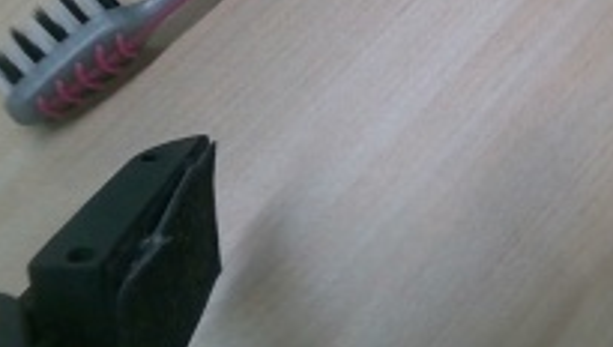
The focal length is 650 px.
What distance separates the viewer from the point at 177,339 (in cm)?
8.5

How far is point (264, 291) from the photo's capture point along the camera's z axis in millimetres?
121

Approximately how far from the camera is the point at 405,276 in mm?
118

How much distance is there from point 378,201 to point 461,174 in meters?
0.02

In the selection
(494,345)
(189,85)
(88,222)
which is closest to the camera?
(88,222)

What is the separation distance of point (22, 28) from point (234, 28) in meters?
0.04

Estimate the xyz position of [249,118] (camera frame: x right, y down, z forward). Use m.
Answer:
(-0.011, -0.011, 0.131)

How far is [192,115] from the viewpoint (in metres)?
0.13

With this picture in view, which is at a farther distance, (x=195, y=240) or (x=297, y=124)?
(x=297, y=124)

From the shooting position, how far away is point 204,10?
0.454 feet

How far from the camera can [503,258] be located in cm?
11.7

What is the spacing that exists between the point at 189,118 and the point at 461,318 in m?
0.07

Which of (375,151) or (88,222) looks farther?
(375,151)

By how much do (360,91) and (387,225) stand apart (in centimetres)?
2.8

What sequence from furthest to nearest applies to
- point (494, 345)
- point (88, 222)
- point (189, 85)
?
point (189, 85)
point (494, 345)
point (88, 222)

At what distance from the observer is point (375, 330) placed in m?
0.12

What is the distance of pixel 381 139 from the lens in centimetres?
12.6

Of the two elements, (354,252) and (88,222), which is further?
(354,252)

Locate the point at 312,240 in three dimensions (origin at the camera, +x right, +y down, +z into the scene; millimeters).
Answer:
(1, 12, 122)

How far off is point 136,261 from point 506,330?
70 mm

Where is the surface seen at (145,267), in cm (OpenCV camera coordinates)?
(-1.7, 1.0, 7.4)

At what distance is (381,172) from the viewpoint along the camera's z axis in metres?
0.12

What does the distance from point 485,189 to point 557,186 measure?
0.01 metres
